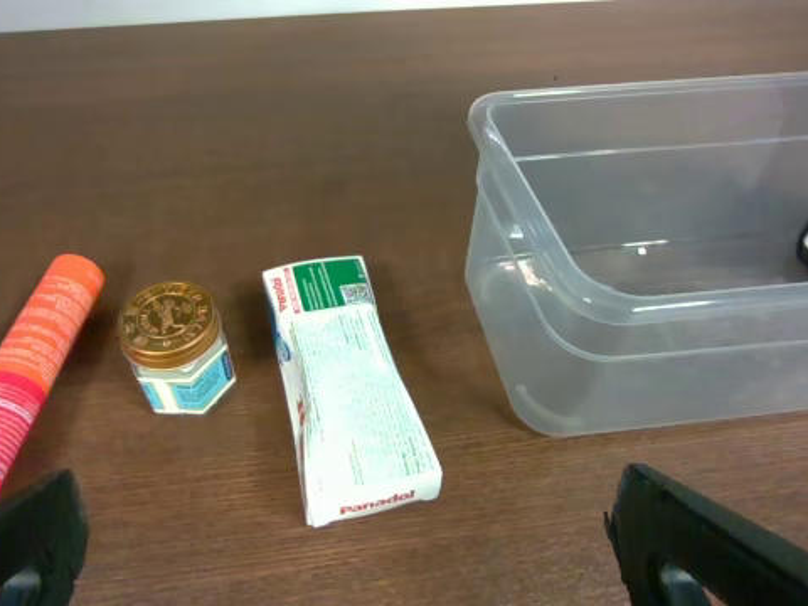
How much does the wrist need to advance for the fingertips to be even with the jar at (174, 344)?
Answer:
115 millimetres
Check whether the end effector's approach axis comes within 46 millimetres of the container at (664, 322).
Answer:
No
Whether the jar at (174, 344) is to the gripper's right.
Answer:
No
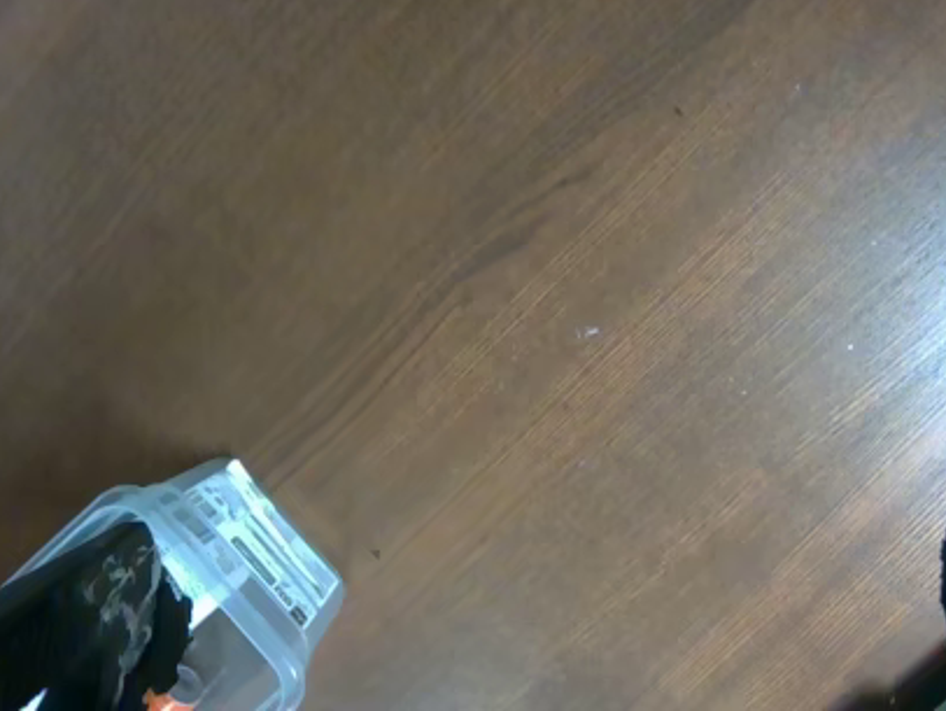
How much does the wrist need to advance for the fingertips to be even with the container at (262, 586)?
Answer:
212 millimetres
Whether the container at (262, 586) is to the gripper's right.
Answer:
No
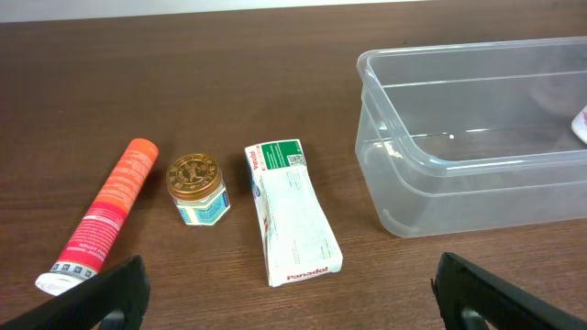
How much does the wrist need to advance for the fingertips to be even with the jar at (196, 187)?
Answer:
116 millimetres
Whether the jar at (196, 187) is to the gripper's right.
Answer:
No
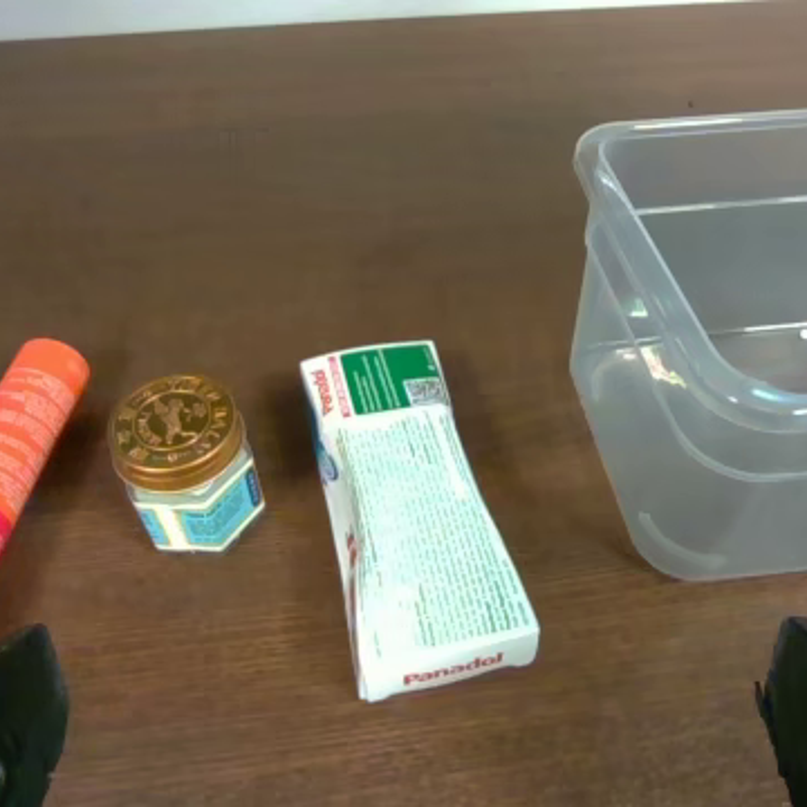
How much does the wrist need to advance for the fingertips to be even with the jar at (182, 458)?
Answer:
116 millimetres
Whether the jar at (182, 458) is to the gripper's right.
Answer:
No
